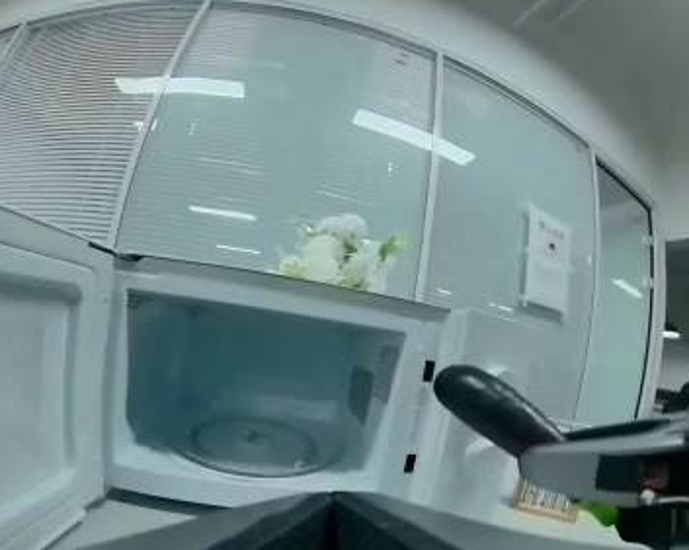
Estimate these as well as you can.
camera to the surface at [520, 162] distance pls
134.5 centimeters
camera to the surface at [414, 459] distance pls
26.7 centimeters
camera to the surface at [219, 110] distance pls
101.8 centimeters
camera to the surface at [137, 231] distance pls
87.6 centimeters
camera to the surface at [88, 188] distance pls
85.7 centimeters
